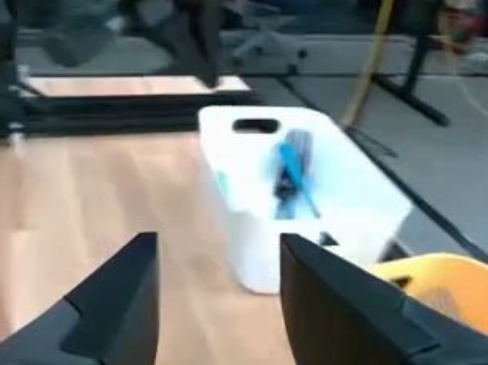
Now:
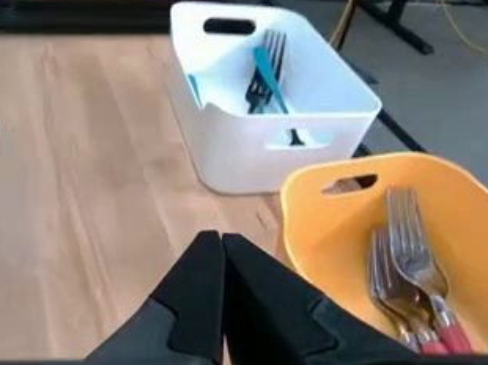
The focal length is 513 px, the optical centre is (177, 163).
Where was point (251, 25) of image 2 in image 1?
[276, 124]
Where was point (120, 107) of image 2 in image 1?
[155, 206]
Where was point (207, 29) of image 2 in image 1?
[234, 128]
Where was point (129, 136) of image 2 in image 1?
[165, 235]
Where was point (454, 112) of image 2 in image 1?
[477, 183]
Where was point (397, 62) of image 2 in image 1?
[415, 134]
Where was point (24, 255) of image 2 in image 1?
hidden
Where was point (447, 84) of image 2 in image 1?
[468, 155]
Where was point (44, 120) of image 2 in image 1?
[84, 221]
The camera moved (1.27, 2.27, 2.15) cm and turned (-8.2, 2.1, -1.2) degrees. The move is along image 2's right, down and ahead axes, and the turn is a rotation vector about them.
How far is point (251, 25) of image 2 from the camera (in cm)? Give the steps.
Match in image 1: (276, 124)
Lens distortion: small
Corrected for the turn = (276, 124) rotated by (8.2, -2.1, 1.2) degrees = (260, 51)
Parallax in y = 51 - 25 = 26 px
Pixels from centre = 51 - 163 = -112 px
Depth = (focal length · move down - pixels from centre · move ahead) / parallax = (513 · 2.27 - (-112) · 2.15) / 26 = (1164.51 - (-240.8)) / 26 = 1405.31 / 26 = 54.1 cm
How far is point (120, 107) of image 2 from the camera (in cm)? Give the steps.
Match in image 1: (155, 206)
Lens distortion: small
Corrected for the turn = (155, 206) rotated by (8.2, -2.1, 1.2) degrees = (136, 132)
Parallax in y = 132 - 107 = 25 px
Pixels from centre = 132 - 163 = -31 px
Depth = (focal length · move down - pixels from centre · move ahead) / parallax = (513 · 2.27 - (-31) · 2.15) / 25 = (1164.51 - (-66.65)) / 25 = 1231.16 / 25 = 49.2 cm
